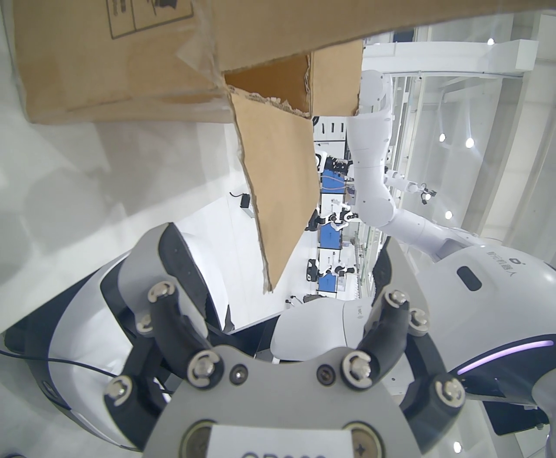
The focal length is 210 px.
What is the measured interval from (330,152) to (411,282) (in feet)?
10.77

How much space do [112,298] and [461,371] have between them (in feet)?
2.55

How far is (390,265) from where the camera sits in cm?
10.0

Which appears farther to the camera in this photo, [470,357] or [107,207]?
[470,357]

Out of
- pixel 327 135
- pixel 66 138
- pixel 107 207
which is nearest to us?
pixel 66 138

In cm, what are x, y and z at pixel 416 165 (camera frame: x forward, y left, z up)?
(587.1, -383.1, 182.5)

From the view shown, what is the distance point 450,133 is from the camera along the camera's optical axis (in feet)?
16.23

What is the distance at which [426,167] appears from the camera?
5788 millimetres

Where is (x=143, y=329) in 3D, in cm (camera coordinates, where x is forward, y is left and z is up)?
(7.7, 5.4, -3.9)

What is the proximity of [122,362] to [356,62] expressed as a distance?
0.81 m

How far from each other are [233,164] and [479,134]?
606.4cm

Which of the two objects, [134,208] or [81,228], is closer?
[81,228]

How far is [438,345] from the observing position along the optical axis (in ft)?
1.15

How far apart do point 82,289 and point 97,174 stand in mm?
442

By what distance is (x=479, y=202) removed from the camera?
14.786 ft

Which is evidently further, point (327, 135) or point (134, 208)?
point (327, 135)

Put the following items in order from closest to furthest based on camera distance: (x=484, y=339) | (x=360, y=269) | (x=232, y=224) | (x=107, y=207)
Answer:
(x=107, y=207) → (x=484, y=339) → (x=232, y=224) → (x=360, y=269)

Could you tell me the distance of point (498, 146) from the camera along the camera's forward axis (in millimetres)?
3856

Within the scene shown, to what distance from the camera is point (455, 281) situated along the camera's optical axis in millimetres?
394

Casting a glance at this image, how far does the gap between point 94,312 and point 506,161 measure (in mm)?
6016

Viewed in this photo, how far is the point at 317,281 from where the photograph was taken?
644.5 centimetres

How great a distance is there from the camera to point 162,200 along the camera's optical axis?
258 millimetres

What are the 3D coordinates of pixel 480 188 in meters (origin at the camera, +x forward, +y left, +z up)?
(4.423, -4.428, 0.916)
